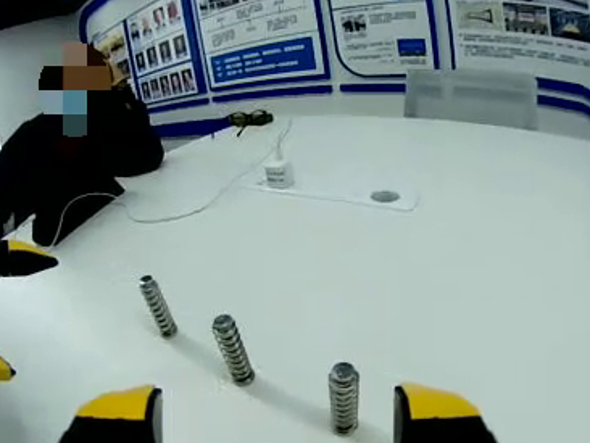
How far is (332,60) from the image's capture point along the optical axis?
2.144m

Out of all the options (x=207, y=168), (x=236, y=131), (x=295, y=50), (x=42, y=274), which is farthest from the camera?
(x=295, y=50)

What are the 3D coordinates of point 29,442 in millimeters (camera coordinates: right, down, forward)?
(-199, 167, 155)

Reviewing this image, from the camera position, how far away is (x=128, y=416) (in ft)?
0.247

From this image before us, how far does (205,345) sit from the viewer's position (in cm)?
25.3

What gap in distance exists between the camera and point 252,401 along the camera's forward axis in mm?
201

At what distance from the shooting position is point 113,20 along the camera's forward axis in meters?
3.069

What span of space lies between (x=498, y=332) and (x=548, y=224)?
8.51 inches

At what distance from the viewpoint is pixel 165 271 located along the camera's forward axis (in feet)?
1.185

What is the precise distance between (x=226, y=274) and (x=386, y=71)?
2.049 metres

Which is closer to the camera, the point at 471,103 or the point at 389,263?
the point at 389,263

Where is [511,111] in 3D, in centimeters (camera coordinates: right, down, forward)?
(62.7, -31.8, 79.7)

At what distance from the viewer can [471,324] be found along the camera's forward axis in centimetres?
23.3

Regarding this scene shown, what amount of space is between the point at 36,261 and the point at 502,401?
35.6 cm

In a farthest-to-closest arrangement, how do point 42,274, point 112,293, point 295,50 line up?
1. point 295,50
2. point 42,274
3. point 112,293

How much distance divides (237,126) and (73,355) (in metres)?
0.974

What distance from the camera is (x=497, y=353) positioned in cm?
20.2

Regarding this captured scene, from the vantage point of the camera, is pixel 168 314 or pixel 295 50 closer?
pixel 168 314

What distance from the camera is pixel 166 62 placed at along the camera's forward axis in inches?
116.42

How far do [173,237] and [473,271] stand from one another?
366 millimetres

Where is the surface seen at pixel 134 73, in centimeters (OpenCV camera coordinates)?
(-180.7, -171.2, 330.0)

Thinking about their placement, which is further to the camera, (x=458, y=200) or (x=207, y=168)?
(x=207, y=168)

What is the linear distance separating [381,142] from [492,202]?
35.2 cm
